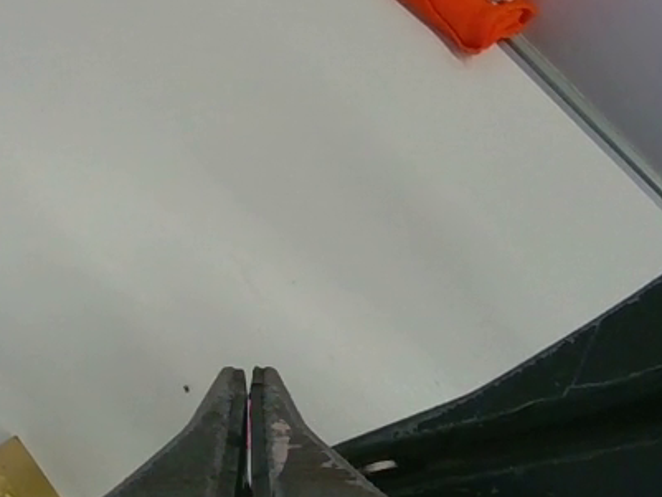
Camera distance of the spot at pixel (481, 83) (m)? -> 0.633 m
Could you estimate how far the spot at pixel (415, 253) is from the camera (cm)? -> 53.3 cm
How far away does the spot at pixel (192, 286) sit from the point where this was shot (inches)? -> 18.4 in
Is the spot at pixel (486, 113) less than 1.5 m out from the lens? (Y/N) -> Y
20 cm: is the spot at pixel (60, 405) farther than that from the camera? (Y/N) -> Y
